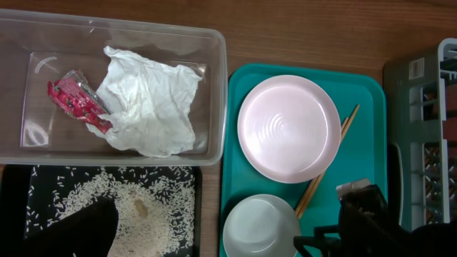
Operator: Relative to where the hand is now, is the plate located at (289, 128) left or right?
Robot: Right
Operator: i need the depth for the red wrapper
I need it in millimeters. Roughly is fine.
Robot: About 342 mm
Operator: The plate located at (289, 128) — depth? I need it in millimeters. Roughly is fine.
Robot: About 418 mm
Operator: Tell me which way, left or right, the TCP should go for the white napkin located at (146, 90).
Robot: Left
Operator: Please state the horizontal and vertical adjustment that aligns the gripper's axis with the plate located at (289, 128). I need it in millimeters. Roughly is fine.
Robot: Right by 107 mm and down by 111 mm
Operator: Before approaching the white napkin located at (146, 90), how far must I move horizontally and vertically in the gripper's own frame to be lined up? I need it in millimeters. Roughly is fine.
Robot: Left by 134 mm and down by 36 mm
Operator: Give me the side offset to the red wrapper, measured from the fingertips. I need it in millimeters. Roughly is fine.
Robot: Left by 234 mm
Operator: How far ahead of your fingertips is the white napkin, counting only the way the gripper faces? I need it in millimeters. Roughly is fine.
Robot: About 292 mm
